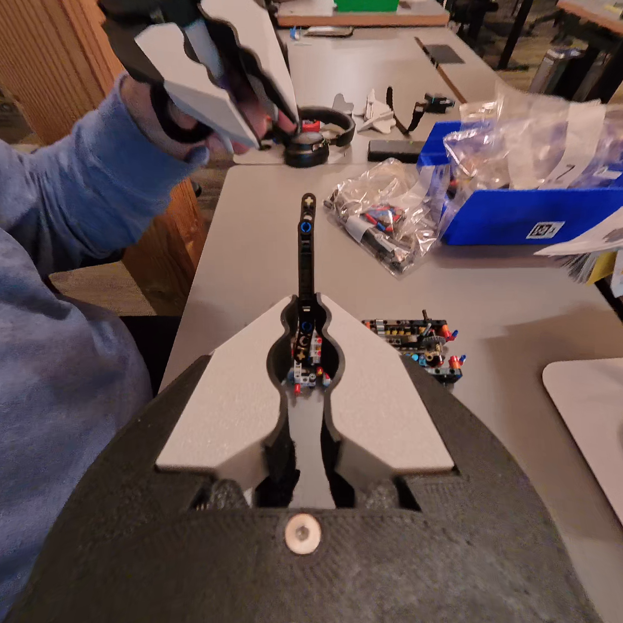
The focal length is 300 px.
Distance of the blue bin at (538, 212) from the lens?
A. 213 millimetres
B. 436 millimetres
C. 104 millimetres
B. 436 millimetres
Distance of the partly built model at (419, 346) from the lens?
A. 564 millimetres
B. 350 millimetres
B. 350 millimetres
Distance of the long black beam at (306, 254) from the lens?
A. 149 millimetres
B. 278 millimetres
A. 149 millimetres
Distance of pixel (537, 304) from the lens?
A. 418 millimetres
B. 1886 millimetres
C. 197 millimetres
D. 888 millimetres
A. 418 millimetres
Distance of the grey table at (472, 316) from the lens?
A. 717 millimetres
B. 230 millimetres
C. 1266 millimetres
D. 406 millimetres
D. 406 millimetres
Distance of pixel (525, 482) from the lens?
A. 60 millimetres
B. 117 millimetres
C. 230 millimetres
A. 60 millimetres
